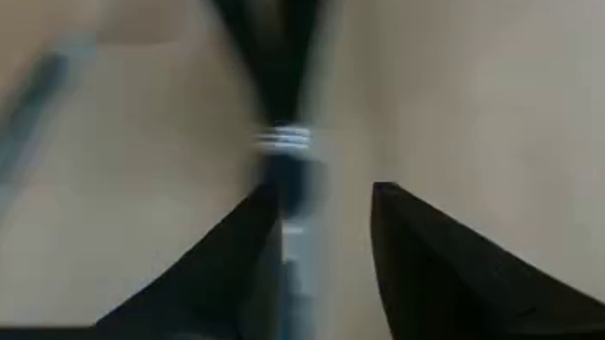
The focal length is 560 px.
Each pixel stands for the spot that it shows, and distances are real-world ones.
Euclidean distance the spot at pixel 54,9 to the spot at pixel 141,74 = 1.7 inches
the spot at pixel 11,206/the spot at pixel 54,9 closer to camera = The spot at pixel 11,206
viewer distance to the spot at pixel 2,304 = 5.7 inches
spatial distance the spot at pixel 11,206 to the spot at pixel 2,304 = 1.0 inches
